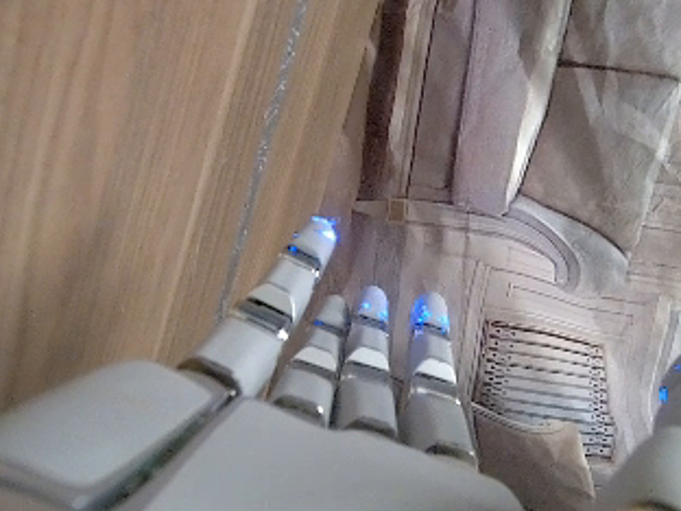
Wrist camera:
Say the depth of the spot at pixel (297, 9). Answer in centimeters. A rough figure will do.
About 37 cm
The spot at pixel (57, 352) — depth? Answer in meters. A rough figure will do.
About 0.21 m
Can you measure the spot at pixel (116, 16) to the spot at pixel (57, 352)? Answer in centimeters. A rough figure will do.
About 12 cm
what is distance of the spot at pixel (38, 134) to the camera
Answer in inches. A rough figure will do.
About 7 in
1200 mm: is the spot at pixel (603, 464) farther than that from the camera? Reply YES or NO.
NO
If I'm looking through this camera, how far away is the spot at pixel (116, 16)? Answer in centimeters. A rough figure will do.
About 20 cm
